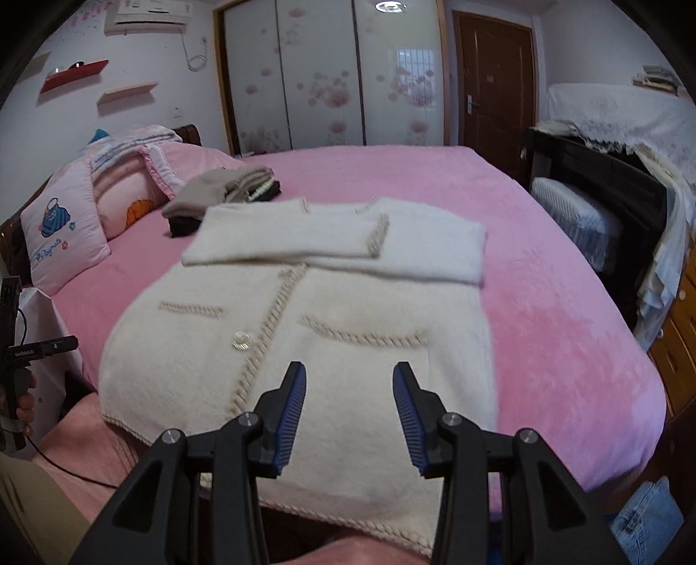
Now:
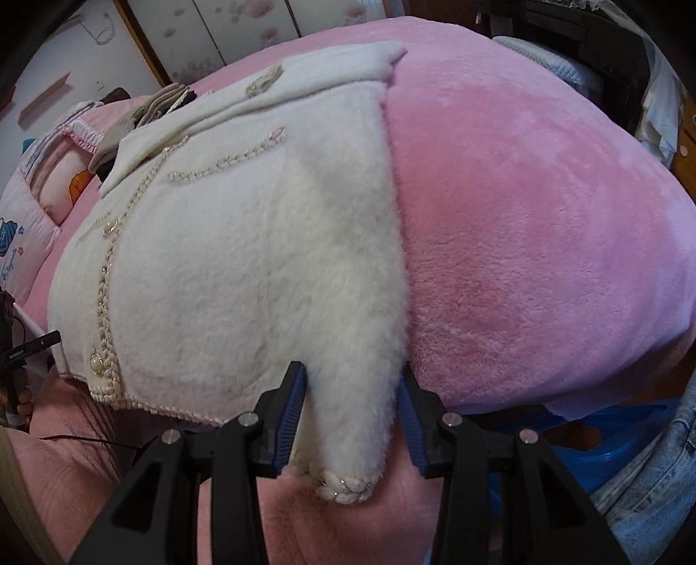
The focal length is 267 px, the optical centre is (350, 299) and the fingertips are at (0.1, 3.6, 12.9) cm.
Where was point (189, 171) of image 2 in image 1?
[331, 324]
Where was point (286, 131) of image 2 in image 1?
[427, 335]
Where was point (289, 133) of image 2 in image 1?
[430, 338]
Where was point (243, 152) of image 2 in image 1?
[388, 335]
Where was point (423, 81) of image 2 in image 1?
[505, 291]
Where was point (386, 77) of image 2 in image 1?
[480, 279]
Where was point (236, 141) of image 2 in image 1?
[376, 315]
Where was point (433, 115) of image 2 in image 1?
[514, 343]
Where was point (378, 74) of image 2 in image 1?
[478, 279]
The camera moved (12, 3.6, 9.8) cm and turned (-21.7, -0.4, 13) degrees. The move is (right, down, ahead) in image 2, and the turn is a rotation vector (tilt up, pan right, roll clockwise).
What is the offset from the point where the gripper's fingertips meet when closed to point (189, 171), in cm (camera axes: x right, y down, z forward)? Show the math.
Match in image 1: (331, 324)
Lens distortion: too large to triangulate
Estimated depth: about 18.0 cm
Right of the camera: about -14.0 cm
Down from the camera: about -11.1 cm
From the fingertips = (right, down, depth) - fingertips = (-14.0, -11.1, 18.0) - (0.1, 3.6, 12.9) = (-14.1, -14.7, 5.1) cm
Between the fingers? no
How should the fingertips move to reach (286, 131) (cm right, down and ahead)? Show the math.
Match in image 1: (427, 335)
Lens distortion: too large to triangulate
Estimated depth: about 16.1 cm
Right of the camera: about -4.6 cm
Down from the camera: about -12.2 cm
From the fingertips = (right, down, depth) - fingertips = (-4.6, -12.2, 16.1) - (0.1, 3.6, 12.9) = (-4.7, -15.8, 3.2) cm
Between the fingers? no
